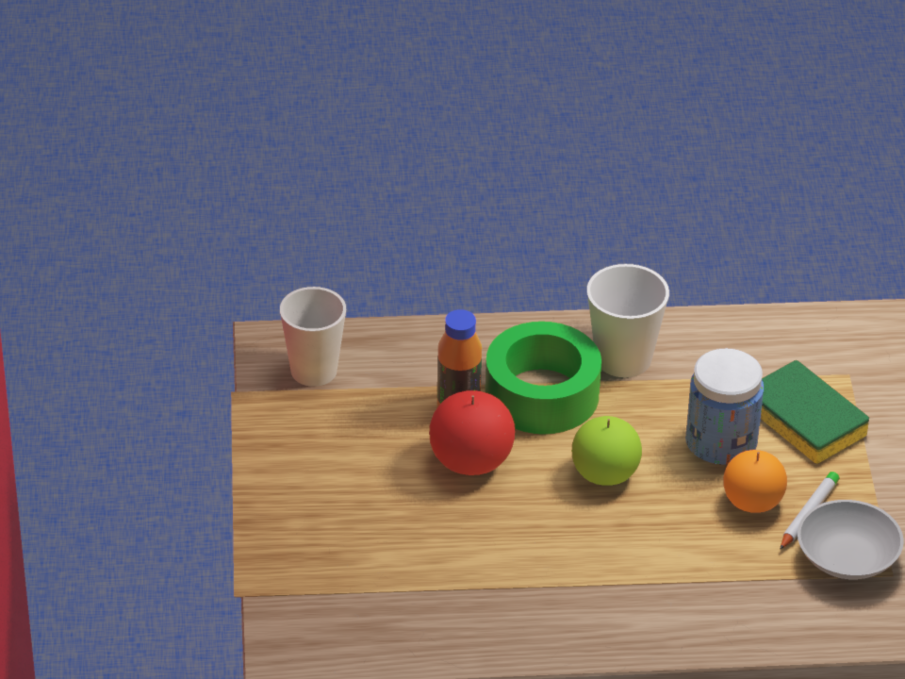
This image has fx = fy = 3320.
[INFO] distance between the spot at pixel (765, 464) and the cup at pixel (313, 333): 0.5 metres
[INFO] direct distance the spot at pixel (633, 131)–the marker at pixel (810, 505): 1.7 metres
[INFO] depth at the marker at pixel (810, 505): 3.2 metres
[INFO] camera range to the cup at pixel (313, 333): 3.3 metres
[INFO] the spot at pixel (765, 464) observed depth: 3.2 metres
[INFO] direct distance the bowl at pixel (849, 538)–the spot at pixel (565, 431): 0.3 metres
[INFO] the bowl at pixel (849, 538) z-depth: 3.2 metres
